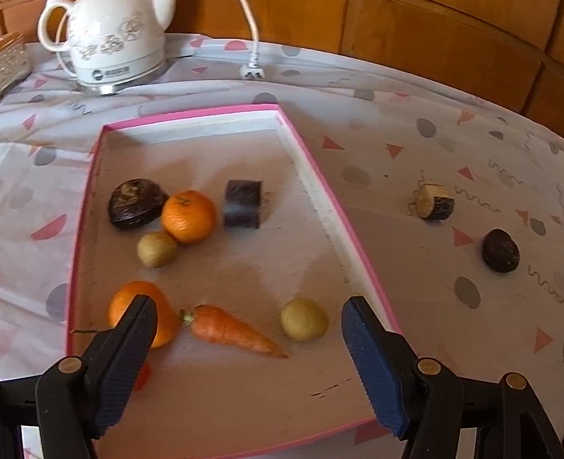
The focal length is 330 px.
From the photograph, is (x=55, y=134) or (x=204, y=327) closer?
(x=204, y=327)

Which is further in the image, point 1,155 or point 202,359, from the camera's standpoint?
point 1,155

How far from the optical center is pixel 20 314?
0.172m

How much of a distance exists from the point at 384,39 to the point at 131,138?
1.373 ft

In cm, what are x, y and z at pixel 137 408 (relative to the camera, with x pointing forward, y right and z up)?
(15.3, -8.0, -10.4)

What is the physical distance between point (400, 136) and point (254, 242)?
256mm

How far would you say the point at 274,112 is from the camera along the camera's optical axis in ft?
1.061

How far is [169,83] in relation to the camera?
1.209 feet

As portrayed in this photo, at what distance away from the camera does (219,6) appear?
42.8 centimetres

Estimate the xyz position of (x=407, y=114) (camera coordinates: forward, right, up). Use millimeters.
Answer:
(393, 171, 150)

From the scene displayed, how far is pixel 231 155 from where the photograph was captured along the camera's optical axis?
303 millimetres

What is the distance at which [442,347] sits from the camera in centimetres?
20.4

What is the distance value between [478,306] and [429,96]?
0.348 metres

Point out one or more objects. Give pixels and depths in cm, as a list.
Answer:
- wood-like stub [433, 203]: 27.2 cm
- pink-rimmed tray [338, 209]: 23.4 cm
- dark block [243, 203]: 23.2 cm
- white kettle [116, 29]: 32.3 cm
- carrot [232, 330]: 17.9 cm
- dark round fruit [500, 250]: 25.4 cm

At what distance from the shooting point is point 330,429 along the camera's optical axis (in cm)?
16.0

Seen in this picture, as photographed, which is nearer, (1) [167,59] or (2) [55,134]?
(2) [55,134]

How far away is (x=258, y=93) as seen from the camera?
1.157 ft

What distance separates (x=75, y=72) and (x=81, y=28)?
0.271 ft
